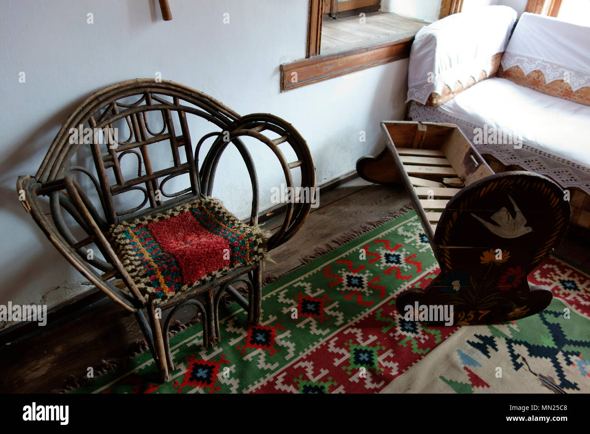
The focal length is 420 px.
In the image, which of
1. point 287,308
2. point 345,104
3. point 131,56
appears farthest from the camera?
point 345,104

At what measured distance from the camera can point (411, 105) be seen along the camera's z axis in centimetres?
274

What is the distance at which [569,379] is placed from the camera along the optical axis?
1.63m

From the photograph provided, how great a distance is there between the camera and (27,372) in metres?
1.55

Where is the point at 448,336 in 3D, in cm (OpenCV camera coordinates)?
(66, 51, 178)

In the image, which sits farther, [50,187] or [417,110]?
[417,110]

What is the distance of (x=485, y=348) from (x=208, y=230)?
1235mm

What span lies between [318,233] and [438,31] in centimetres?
138

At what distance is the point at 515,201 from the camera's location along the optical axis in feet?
4.80

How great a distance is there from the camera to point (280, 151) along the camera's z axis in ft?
4.61

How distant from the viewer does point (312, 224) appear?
2383mm

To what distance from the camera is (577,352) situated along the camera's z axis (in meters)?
1.74

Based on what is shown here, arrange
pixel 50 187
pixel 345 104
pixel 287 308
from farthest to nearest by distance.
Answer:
pixel 345 104 > pixel 287 308 > pixel 50 187

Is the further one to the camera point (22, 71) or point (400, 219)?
point (400, 219)

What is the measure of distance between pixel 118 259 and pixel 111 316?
0.65 m

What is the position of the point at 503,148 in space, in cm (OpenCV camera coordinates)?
(117, -39, 233)

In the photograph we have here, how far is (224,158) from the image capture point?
201cm

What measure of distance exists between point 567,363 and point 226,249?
1453 millimetres

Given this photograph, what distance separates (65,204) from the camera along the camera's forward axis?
1387 millimetres

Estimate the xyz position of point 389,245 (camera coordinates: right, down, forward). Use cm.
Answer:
(51, 15, 225)

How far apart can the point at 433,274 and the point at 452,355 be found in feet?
1.56

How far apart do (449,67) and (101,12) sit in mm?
1979

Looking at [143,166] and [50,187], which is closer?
[50,187]
